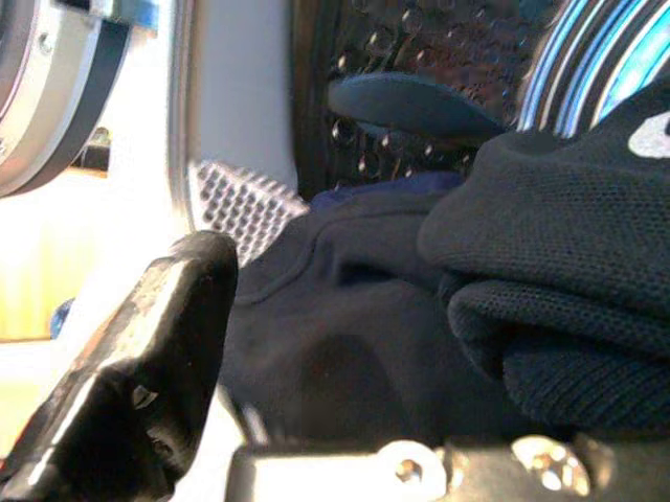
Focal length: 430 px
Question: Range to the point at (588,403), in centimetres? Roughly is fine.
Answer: Estimated at 6 centimetres.

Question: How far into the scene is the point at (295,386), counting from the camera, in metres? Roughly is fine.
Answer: It's 0.11 metres away.

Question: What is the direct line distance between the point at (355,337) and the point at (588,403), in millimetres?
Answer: ~60 millimetres

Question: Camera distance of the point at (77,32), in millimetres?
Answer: Estimated at 233 millimetres.

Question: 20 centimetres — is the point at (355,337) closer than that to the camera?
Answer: Yes.

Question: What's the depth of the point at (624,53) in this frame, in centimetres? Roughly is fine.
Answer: About 47 centimetres.

